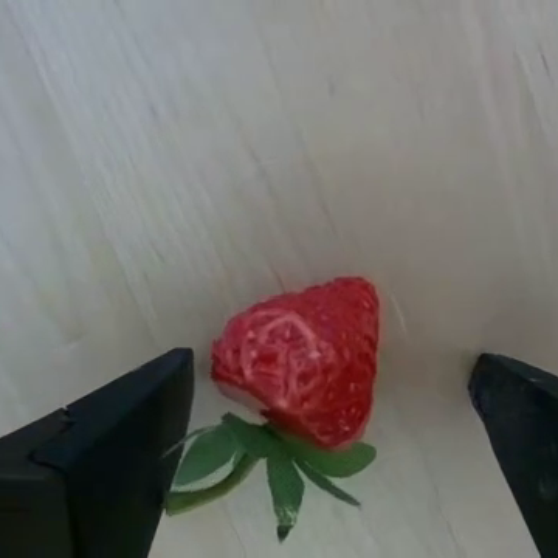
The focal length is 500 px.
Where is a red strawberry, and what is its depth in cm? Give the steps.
Position in the image: (295, 347)
Endpoints: (212, 356), (376, 365)
Size in the image = sqrt((376 - 212)^2 + (365 - 356)^2) = 164 px
True size ≈ 3.1 cm
Depth = focal length * true size / size in the image = 500 * 3.1 / 164 = 9.5 cm
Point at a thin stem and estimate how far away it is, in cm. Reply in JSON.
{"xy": [185, 501], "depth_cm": 11.4}
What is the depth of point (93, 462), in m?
0.065
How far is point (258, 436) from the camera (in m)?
0.107
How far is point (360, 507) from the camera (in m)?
0.115
